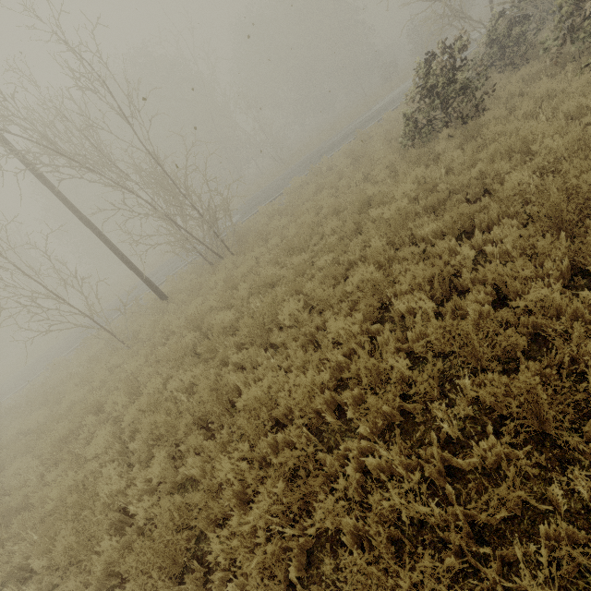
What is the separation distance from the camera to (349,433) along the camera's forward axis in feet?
12.3

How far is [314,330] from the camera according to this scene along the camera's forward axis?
18.1 ft

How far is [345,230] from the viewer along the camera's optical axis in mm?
7844

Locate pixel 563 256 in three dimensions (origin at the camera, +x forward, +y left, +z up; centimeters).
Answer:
(355, -322, 47)

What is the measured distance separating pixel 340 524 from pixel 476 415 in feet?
5.93

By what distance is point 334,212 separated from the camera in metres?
9.78

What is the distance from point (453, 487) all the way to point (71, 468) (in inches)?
299

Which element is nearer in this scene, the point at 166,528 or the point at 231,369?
the point at 166,528

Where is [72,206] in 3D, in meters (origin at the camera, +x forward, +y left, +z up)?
(10.66, 8.04, 3.21)

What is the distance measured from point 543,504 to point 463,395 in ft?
3.61

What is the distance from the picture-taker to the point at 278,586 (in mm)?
2859

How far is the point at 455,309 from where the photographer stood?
4148mm

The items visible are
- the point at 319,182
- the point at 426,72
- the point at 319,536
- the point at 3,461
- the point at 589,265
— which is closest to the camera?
the point at 319,536

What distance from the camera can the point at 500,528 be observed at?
2430mm

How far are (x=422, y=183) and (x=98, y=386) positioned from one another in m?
11.3

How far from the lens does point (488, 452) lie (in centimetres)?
267

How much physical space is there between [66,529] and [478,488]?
609 centimetres

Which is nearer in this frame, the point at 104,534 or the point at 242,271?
the point at 104,534

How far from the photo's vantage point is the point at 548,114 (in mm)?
6703

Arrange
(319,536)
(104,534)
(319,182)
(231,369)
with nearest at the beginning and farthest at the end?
(319,536) → (104,534) → (231,369) → (319,182)

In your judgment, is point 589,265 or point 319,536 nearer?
point 319,536
